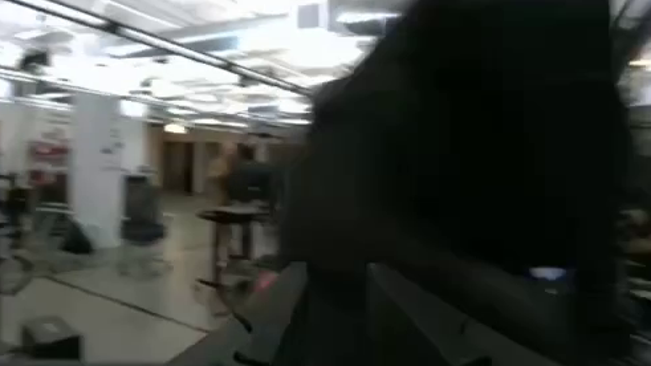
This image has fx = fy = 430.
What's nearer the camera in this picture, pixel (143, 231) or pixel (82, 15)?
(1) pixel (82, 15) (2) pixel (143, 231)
1
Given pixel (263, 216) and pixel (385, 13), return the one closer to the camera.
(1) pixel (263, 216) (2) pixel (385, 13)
2
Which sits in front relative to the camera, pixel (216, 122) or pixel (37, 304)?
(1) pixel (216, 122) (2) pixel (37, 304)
2
